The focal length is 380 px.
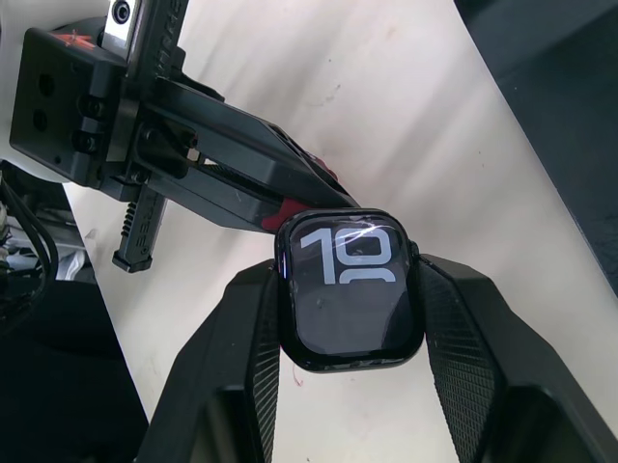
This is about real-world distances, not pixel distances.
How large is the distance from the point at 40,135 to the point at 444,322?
0.377 feet

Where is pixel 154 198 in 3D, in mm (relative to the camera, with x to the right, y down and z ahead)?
(-54, -11, 134)

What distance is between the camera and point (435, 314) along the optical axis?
0.09 m

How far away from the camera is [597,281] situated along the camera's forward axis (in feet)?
0.37

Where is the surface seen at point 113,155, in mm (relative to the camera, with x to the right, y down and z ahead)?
(-57, -21, 110)

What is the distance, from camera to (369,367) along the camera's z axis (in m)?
0.09

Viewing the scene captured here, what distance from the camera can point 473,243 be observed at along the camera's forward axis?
0.14m

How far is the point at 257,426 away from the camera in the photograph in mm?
61

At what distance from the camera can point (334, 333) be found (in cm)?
8.8

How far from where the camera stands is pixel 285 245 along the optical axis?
0.310 ft

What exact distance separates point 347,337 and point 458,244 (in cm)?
7.0

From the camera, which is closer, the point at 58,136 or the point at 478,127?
the point at 58,136

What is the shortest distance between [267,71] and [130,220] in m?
0.13

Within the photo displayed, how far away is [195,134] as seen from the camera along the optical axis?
0.361 feet

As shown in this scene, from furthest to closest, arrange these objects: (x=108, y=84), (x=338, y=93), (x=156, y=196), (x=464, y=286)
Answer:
(x=338, y=93) → (x=156, y=196) → (x=108, y=84) → (x=464, y=286)

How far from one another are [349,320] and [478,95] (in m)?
0.11

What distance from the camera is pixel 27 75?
102mm

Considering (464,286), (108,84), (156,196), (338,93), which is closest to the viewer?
(464,286)

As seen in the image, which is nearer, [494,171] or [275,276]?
[275,276]

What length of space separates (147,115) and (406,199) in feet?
0.33

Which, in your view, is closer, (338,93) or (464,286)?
(464,286)

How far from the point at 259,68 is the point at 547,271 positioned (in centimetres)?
18.6

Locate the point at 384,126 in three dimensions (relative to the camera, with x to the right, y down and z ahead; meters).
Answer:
(0.034, -0.045, 0.168)
